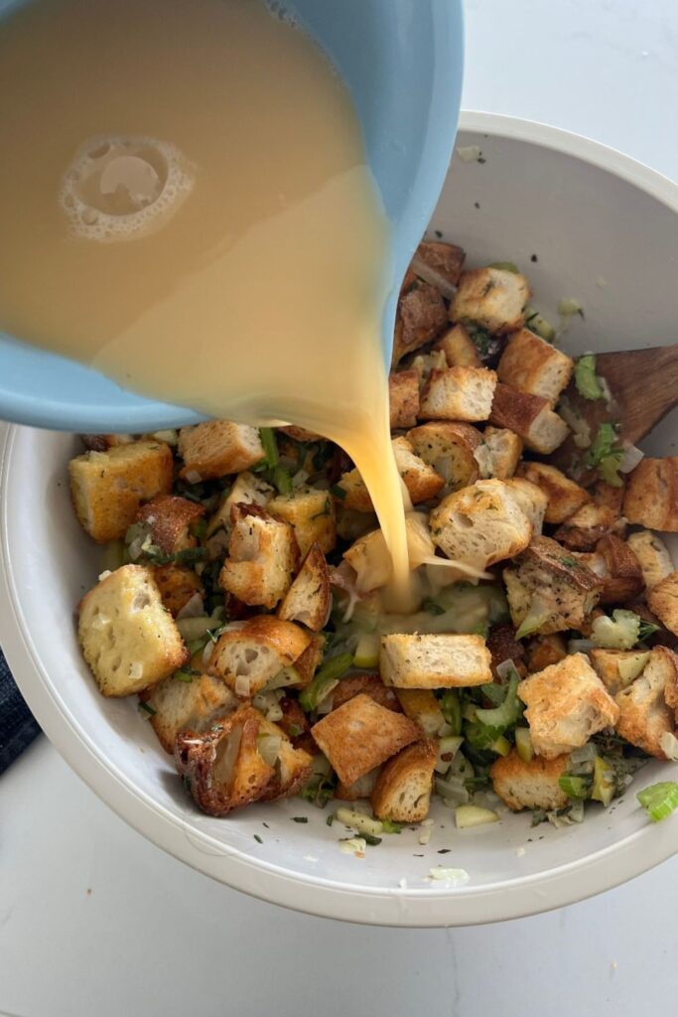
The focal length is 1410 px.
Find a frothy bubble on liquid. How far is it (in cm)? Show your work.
Location: (124, 187)
Endpoints: (61, 207), (192, 167)
Size in the image = sqrt((192 - 61)**2 + (207 - 167)**2) = 137 px
Actual size ~ 3.5 cm
Depth = focal length * actual size / size in the image = 1410 * 3.5 / 137 = 36.0 cm
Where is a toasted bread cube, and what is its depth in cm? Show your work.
Location: (128, 634)
Endpoints: (118, 568), (138, 690)
Size in the image = sqrt((138 - 118)**2 + (690 - 568)**2) = 124 px
Actual size ~ 3.6 cm
Depth = focal length * actual size / size in the image = 1410 * 3.6 / 124 = 40.9 cm
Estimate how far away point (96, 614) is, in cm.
41.3
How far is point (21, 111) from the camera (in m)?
0.356
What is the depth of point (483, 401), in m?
0.462
